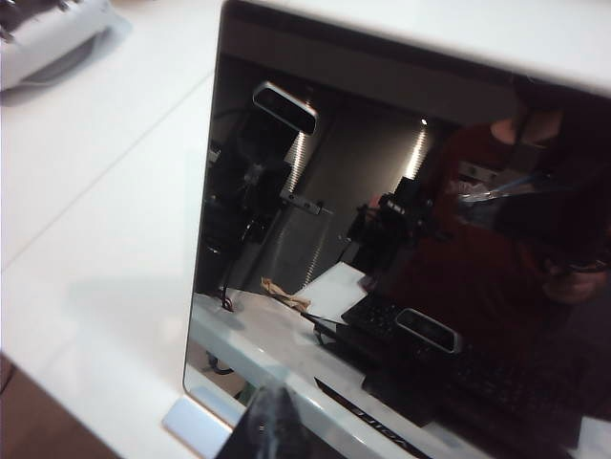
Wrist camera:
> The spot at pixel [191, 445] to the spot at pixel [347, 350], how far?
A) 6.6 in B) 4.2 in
B
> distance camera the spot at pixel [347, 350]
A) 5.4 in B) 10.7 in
B
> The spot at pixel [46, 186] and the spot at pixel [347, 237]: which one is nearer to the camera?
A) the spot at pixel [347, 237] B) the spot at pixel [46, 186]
A
